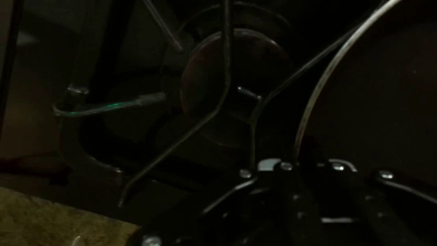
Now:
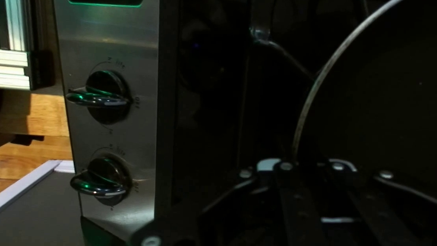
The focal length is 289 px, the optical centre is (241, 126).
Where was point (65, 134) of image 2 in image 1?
out of view
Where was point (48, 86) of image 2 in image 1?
out of view
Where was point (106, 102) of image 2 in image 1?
out of view
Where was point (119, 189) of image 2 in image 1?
out of view
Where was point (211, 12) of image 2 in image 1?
out of view
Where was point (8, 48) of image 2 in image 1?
out of view
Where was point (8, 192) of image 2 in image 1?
out of view
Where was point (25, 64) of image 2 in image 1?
out of view
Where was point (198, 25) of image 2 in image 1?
out of view
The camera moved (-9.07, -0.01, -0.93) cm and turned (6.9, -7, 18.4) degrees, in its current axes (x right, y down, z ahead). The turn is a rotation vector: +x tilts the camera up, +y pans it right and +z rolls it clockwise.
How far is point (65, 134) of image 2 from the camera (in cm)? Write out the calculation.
In image 1: out of view, so can't triangulate
Depth ~ 33.6 cm
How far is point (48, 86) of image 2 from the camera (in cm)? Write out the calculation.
In image 1: out of view, so can't triangulate
Depth ~ 30.3 cm
